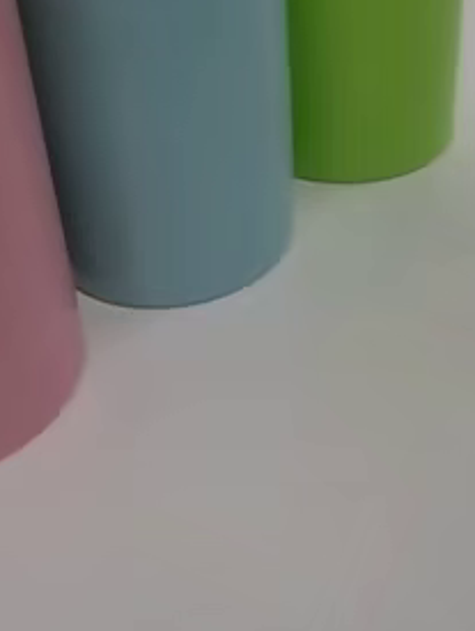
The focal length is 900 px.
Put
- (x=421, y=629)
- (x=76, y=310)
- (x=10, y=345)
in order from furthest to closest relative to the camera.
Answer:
(x=76, y=310)
(x=10, y=345)
(x=421, y=629)

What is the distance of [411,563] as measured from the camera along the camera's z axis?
0.37 meters

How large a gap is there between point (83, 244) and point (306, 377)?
0.14 meters

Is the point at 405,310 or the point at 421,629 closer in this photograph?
the point at 421,629

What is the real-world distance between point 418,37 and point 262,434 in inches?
10.60

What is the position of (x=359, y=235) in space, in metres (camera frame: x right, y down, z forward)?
(0.075, -0.050, 0.550)

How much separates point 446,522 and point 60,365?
194mm

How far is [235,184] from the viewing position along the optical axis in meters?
0.48

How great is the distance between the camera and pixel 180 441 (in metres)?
0.44

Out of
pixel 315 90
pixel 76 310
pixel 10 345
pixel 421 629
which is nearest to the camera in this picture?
pixel 421 629

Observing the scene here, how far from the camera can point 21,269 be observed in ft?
1.31

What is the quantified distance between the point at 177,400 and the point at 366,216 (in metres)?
0.19

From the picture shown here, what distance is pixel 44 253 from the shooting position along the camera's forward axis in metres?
0.41

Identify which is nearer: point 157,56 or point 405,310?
point 157,56

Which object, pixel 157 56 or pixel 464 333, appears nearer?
pixel 157 56

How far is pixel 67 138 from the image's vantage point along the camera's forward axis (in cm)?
44.9

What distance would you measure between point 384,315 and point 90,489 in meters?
0.18

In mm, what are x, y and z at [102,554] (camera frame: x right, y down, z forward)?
(-57, 99, 391)

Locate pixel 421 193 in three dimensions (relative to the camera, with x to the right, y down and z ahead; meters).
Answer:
(0.119, -0.080, 0.580)

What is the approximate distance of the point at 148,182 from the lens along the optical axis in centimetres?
45.9

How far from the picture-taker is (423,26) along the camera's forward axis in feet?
1.76

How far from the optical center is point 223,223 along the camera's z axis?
488 millimetres

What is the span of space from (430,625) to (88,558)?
141 mm
